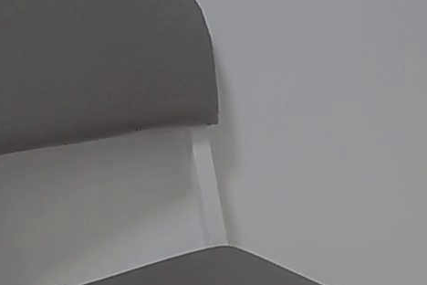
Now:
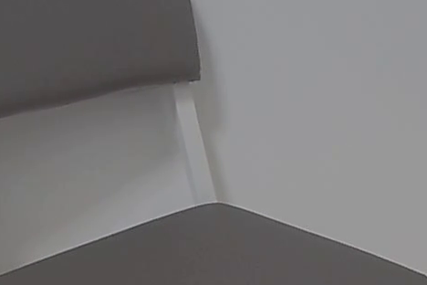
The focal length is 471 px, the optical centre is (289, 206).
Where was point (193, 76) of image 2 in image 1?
[211, 120]
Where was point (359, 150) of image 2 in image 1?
[368, 197]
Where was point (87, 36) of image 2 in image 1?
[109, 78]
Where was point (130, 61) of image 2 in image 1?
[149, 104]
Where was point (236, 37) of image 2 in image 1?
[254, 83]
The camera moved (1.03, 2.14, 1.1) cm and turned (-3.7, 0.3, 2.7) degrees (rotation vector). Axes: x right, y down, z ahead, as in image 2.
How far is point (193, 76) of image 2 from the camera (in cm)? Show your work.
In image 1: (211, 120)
Lens distortion: too large to triangulate
Depth ≈ 57.3 cm
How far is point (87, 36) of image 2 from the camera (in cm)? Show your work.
In image 1: (109, 78)
Lens distortion: too large to triangulate
Depth ≈ 48.7 cm
